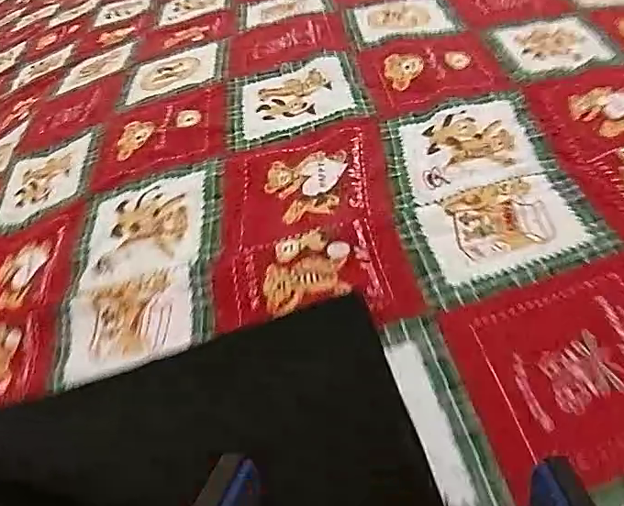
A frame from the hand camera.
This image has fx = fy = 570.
Is the point at x=462, y=427 less than 140 millimetres out from the lens? Answer yes or no.
Answer:
No
depth of the dark fabric at x=109, y=439
Reply in plain English.
Answer:
Depth: 223 millimetres.
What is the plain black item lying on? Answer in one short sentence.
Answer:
The black item is lying on a patchwork-style printed cloth.
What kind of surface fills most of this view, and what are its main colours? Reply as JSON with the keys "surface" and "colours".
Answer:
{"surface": "patterned cloth", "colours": ["red", "white", "green"]}
Check whether the distance from the camera to the point at x=258, y=228 is below 140 millimetres. Answer yes or no.
Answer:
No
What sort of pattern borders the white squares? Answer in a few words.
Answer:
Green plaid
